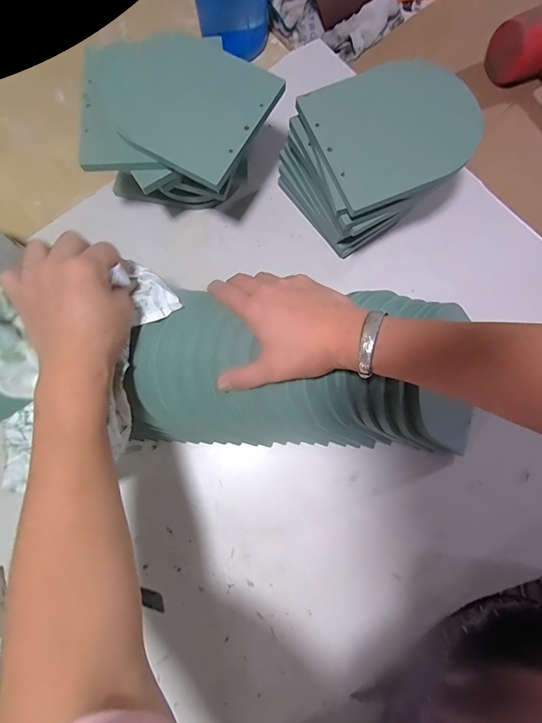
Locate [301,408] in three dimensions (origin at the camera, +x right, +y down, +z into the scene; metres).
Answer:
(0.029, 0.045, 0.334)

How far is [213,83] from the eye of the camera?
0.387 metres

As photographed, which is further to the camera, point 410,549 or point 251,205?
point 251,205

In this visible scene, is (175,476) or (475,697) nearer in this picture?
(475,697)

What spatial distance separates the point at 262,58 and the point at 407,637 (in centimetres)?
83.4

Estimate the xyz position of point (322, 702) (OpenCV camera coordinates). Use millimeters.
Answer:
(56, 371, 383)

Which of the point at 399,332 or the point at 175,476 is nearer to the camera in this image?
the point at 399,332

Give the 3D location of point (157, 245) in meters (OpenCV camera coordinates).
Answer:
(-0.159, -0.162, 0.493)

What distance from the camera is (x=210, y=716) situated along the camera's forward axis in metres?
0.386

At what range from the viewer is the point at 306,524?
42.2cm

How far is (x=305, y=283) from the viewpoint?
0.315 meters

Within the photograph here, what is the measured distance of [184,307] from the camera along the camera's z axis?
331mm

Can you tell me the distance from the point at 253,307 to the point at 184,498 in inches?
10.49

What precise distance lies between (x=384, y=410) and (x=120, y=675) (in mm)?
272

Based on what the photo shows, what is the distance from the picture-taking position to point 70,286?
260 mm

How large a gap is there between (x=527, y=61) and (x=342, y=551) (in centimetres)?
72.3

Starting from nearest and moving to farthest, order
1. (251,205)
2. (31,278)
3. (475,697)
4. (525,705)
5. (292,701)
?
(525,705) < (475,697) < (31,278) < (292,701) < (251,205)

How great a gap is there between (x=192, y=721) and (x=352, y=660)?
18.7cm

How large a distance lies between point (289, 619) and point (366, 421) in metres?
0.251

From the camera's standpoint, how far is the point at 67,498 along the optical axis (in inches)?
9.03

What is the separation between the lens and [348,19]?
22.35 inches

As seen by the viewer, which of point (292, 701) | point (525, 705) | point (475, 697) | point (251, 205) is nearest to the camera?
point (525, 705)

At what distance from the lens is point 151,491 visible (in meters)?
0.428
